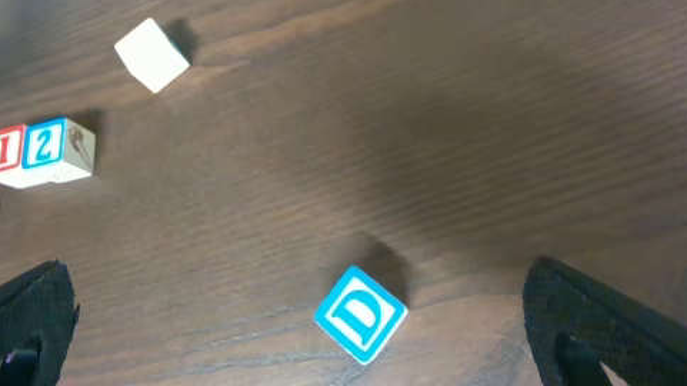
- Looking at the block at (360, 315), how wide is it (centimeters)? No need to be exact. Number only.
= 3
- If I'm looking through this camera, how far away is the block at (360, 315) (centimeters)? No need to be exact. Number only.
= 20
